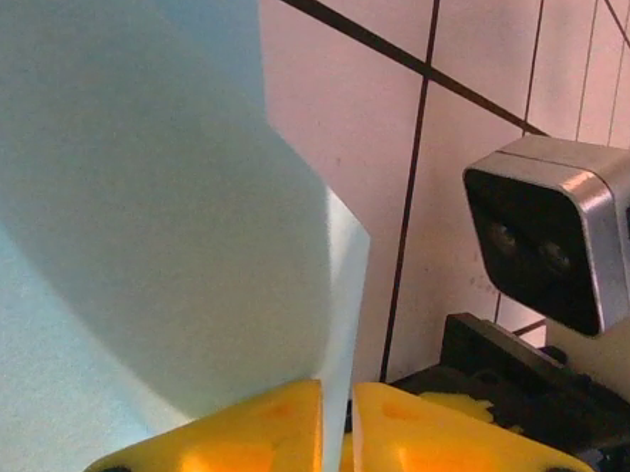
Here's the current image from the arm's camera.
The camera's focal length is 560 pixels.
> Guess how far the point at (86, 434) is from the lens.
It's roughly 96 millimetres from the lens.
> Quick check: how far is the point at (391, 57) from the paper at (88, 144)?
Estimated: 93 millimetres.
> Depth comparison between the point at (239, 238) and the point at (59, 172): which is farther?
The point at (239, 238) is more distant.
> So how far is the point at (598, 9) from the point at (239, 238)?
318 millimetres or so.
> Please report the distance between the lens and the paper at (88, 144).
It's 87 millimetres away.
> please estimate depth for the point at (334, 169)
Depth: 139 millimetres.
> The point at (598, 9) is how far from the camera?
325 millimetres.
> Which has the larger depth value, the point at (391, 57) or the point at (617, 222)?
the point at (391, 57)
